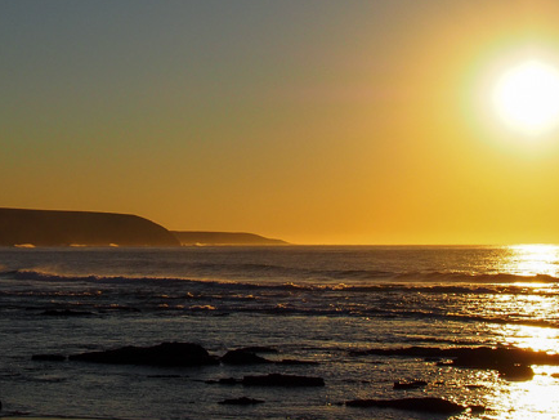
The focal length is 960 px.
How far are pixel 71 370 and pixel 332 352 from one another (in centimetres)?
883

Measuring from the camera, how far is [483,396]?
21.4 m

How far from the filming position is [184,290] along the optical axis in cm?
6334

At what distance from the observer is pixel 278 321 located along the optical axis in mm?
40593

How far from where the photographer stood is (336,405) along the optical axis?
19655 mm

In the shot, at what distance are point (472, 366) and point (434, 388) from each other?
4431 millimetres

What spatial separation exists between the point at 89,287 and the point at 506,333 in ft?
115

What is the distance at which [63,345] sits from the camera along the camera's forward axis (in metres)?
29.1

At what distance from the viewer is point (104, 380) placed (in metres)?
22.3

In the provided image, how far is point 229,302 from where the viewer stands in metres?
52.7

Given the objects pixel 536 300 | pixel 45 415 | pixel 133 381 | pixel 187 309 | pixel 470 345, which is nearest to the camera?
pixel 45 415

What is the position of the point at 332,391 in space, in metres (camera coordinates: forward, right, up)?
(21.59, 1.11, -3.93)

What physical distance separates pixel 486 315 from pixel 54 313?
66.6ft

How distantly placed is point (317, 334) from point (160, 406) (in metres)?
16.8

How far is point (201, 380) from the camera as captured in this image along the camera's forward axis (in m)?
23.0

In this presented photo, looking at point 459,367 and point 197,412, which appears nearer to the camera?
point 197,412

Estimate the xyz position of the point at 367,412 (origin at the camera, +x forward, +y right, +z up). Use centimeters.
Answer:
(1872, 160, -379)

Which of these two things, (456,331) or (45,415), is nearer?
(45,415)

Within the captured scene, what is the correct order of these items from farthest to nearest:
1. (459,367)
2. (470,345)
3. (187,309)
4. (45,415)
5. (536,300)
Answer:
(536,300) → (187,309) → (470,345) → (459,367) → (45,415)

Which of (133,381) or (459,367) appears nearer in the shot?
(133,381)

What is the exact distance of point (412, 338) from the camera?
34.4 meters

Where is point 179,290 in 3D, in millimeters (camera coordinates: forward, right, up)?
(63579, -6663, -5327)

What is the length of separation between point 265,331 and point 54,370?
1341cm
